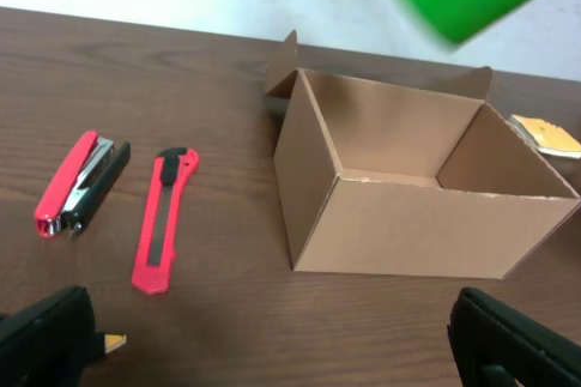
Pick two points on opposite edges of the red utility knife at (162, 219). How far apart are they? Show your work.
Real size: about 2.6 cm
Edge pixels: (144, 215), (176, 223)
Size in pixels = sqrt((176 - 144)^2 + (223 - 215)^2) = 33 px
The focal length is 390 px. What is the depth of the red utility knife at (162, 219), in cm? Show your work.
Distance = focal length * real size / size in pixels = 390 * 2.6 / 33 = 30.7 cm
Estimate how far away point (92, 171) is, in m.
0.297
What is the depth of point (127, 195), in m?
0.308
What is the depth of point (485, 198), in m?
0.251
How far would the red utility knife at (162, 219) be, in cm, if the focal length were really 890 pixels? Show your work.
Distance = focal length * real size / size in pixels = 890 * 2.6 / 33 = 70.1 cm
